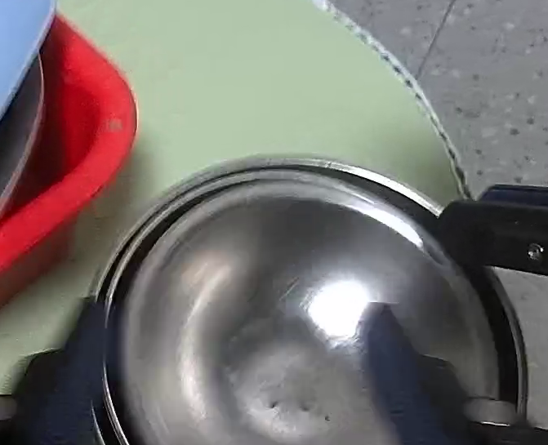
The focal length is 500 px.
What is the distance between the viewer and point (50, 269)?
0.22 meters

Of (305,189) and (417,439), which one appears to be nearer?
(417,439)

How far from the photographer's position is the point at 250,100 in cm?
31.0

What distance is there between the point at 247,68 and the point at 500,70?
237 mm

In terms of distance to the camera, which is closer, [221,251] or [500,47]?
[221,251]

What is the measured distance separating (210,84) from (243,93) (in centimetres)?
2.2

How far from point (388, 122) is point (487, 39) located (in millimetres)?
159

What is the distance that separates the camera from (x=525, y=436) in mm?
68

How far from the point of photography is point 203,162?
276 millimetres

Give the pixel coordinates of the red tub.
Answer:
(87, 133)

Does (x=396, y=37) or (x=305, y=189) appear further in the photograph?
(x=396, y=37)

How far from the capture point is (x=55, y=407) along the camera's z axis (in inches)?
2.98

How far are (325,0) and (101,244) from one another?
33.2cm

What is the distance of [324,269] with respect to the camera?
152 mm

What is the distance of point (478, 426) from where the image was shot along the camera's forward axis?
73mm

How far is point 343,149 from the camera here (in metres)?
0.30

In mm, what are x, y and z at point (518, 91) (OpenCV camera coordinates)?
(223, -115, 409)

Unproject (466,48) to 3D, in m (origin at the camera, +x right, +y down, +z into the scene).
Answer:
(0.174, -0.152, 0.409)
